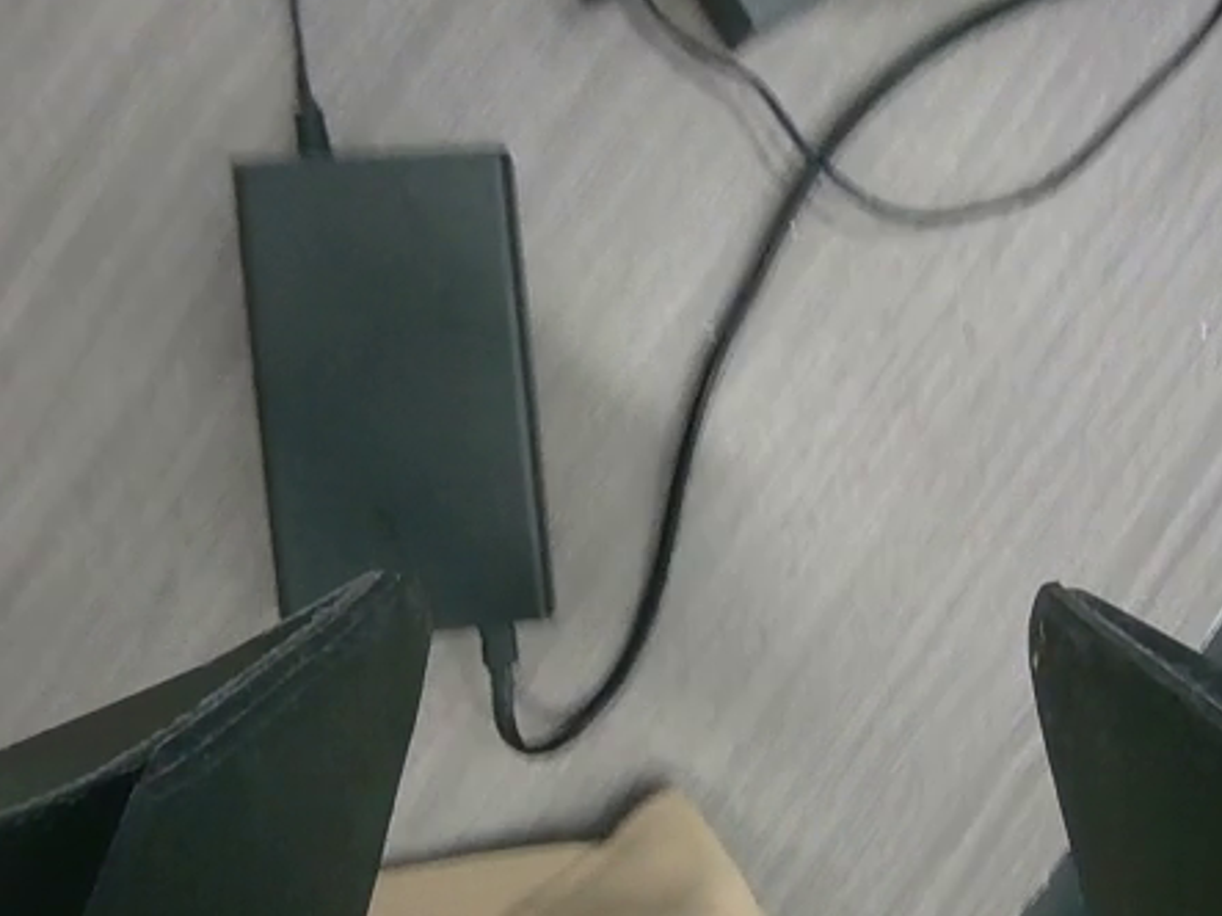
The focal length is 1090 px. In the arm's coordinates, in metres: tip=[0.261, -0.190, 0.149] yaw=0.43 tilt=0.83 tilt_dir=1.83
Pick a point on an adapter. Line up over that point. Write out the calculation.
Adapter: at (382, 257)
Spot straight below the gripper: (634, 507)
Offset right in the image: about -0.057 m
Offset up in the image: about 0.058 m
Image right, in the arm's axes = (cos(yaw), sin(yaw)) = (cos(0.43), sin(0.43)) = (0.909, 0.417)
Image up, in the arm's axes = (-sin(yaw), cos(yaw)) = (-0.417, 0.909)
Move = offset right * image right + offset up * image up = -0.057 * (0.909, 0.417) + 0.058 * (-0.417, 0.909) = (-0.076, 0.029) m
New position = tip + move = (0.261, -0.190) + (-0.076, 0.029) = (0.185, -0.161) m
Distance to move = sqrt((-0.076)^2 + 0.029^2) = 0.081 m
Lined up before moving (within 0.02 m)? 0.081 >= 0.02, so no
